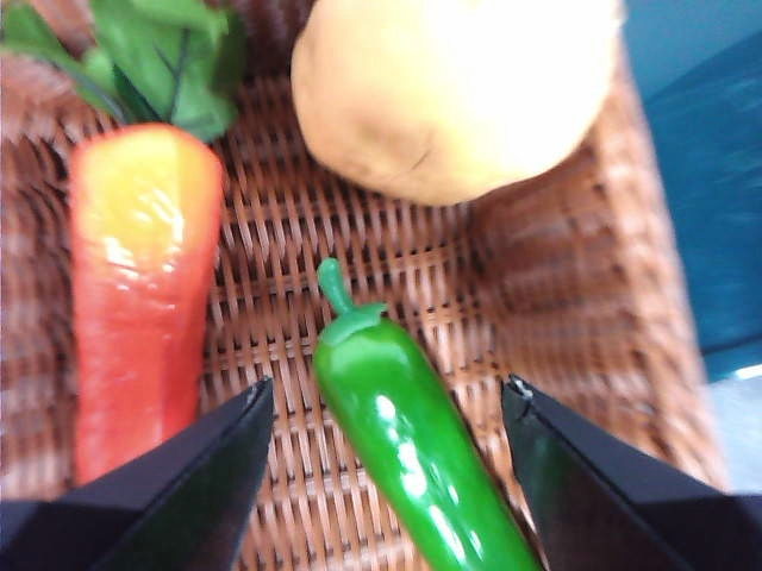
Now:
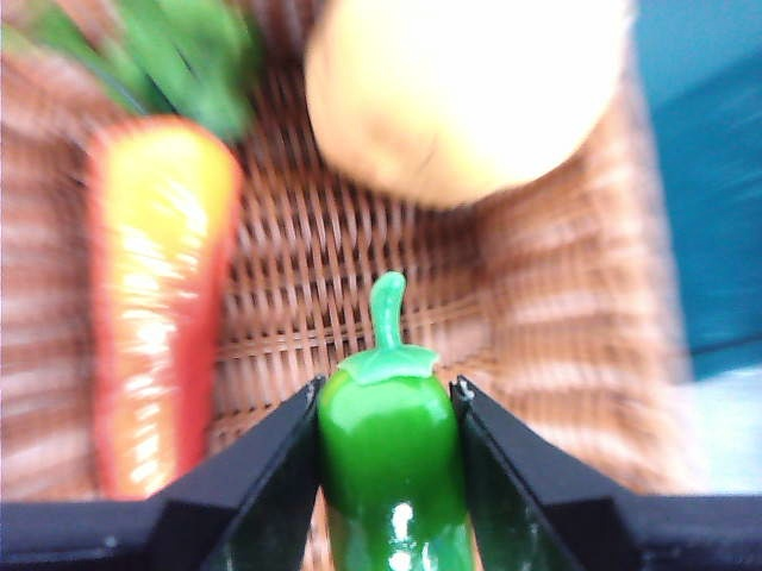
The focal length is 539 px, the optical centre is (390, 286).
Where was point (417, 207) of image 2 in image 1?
[412, 207]
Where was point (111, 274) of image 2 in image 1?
[87, 278]
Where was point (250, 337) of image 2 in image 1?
[239, 346]
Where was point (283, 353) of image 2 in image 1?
[275, 363]
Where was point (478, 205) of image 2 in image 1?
[474, 204]
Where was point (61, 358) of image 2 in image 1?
[41, 375]
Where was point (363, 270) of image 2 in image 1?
[358, 273]
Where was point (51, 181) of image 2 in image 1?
[34, 191]
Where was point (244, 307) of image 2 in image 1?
[232, 314]
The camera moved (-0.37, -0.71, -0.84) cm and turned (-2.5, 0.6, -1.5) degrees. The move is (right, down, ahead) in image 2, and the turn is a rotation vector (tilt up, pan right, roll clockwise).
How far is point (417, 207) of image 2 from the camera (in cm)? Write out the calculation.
Same point in image 1: (412, 207)
Lens distortion: small
With the camera's turn undone = (412, 207) rotated by (2.5, -0.6, 1.5) degrees = (409, 183)
Parallax in y = 183 - 207 = -24 px
Pixels from centre = 183 - 286 = -103 px
Depth = (focal length * move down - pixels from centre * move ahead) / parallax = (539 * (-0.71) - (-103) * (-0.84)) / (-24) = (-382.69 - 86.52) / (-24) = -469.21 / (-24) = 19.6 cm
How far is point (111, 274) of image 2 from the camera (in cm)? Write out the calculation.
Same point in image 1: (87, 278)
Lens distortion: small
With the camera's turn undone = (87, 278) rotated by (2.5, -0.6, 1.5) degrees = (80, 246)
Parallax in x = 80 - 111 = -31 px
Pixels from centre = 80 - 390 = -310 px
Depth = (focal length * move right - pixels from centre * move ahead) / parallax = (539 * (-0.37) - (-310) * (-0.84)) / (-31) = (-199.43 - 260.4) / (-31) = -459.83 / (-31) = 14.8 cm
